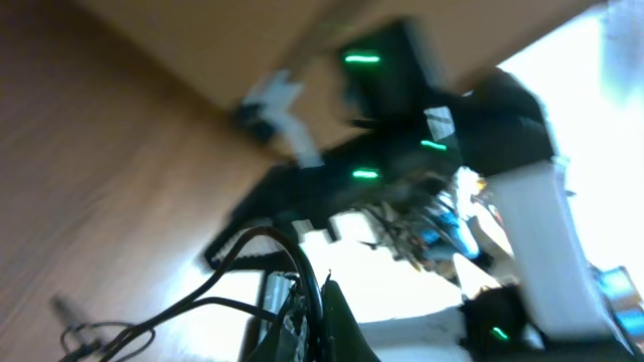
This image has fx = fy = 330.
Input: Work out which of the spot at pixel (485, 170) and the spot at pixel (32, 243) is closer to the camera.
A) the spot at pixel (32, 243) B) the spot at pixel (485, 170)
Output: B
Input: Work out which of the spot at pixel (352, 159) and the spot at pixel (85, 320) is closer to the camera.
A) the spot at pixel (352, 159) B) the spot at pixel (85, 320)
Output: A
Input: Work out which of the spot at pixel (471, 110) and the spot at pixel (139, 303) is closer to the camera.
A) the spot at pixel (139, 303) B) the spot at pixel (471, 110)
Output: B
Input: Checking: how far is the spot at pixel (139, 303) from the spot at pixel (32, 243)?
A) 9 in B) 6 in C) 13 in D) 19 in
Output: B
Input: what's the real distance the spot at pixel (471, 110) to the spot at pixel (485, 170)
A) 3 in B) 6 in C) 2 in
Output: C
